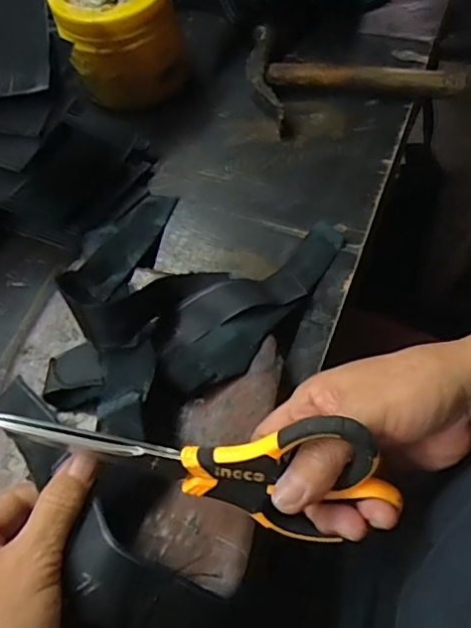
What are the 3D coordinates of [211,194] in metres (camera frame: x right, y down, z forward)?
(-0.019, -0.096, 0.449)

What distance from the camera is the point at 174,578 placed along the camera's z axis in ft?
0.903

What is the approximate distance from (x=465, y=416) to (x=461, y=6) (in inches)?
63.72

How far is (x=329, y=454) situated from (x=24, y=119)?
28.8 centimetres

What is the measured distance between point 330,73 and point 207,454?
347mm

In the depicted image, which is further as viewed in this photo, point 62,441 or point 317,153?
point 317,153

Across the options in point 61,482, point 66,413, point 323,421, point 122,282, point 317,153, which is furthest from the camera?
point 317,153

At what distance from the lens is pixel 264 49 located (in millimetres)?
501

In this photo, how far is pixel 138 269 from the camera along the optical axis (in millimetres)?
399

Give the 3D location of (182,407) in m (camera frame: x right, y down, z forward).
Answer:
(-0.032, 0.057, 0.345)

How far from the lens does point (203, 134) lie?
484mm

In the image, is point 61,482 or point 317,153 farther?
point 317,153

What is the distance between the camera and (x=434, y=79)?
458mm

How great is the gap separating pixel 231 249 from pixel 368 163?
136 mm

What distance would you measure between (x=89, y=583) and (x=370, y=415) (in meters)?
0.147

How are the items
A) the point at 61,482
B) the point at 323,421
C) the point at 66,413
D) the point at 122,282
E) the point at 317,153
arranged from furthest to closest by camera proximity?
1. the point at 317,153
2. the point at 122,282
3. the point at 66,413
4. the point at 61,482
5. the point at 323,421

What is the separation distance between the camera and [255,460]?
0.889 feet

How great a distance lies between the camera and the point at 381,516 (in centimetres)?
26.7

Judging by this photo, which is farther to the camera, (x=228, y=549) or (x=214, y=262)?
(x=214, y=262)

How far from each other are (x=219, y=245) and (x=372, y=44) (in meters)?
0.264

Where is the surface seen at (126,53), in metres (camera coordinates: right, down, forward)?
(-0.088, -0.211, 0.451)

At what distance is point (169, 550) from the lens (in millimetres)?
307

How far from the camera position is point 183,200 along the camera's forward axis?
447 mm
